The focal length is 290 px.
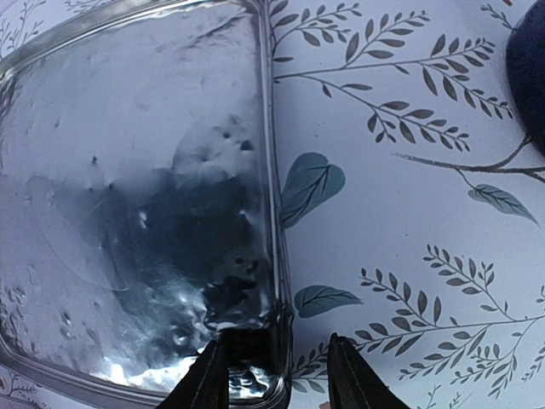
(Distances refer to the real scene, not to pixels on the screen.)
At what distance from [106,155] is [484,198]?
0.505 ft

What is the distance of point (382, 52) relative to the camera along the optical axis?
0.327 feet

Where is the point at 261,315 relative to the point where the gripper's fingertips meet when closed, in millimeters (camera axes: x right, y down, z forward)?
(-5, -13, 3)

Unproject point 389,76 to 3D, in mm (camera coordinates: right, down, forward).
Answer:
(45, -49, 99)

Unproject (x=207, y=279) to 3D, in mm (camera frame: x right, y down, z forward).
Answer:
(-23, 27, 99)

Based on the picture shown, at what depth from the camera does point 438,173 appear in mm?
95

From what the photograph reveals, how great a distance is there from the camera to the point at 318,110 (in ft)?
0.331

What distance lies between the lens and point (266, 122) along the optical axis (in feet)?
0.329

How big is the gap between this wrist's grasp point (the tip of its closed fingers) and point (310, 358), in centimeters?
1.4

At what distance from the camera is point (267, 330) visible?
96mm

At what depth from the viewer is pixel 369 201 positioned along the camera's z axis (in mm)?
97

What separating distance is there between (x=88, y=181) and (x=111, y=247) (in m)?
0.031

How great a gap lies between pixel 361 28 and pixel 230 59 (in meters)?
0.055

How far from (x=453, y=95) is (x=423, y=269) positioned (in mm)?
69

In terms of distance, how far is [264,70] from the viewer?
0.333 feet

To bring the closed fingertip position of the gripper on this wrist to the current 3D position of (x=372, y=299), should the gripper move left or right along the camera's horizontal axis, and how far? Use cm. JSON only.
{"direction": "right", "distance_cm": 3.4}

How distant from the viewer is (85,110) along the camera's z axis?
0.361 ft

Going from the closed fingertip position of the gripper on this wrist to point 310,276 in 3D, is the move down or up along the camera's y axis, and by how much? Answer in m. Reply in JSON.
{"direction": "up", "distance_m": 0.027}

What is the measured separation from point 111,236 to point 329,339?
93 millimetres

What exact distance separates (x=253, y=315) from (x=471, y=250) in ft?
0.280

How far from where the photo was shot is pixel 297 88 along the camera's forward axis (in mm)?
102

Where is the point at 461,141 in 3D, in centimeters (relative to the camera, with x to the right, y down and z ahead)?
(7.3, -2.4, 9.5)
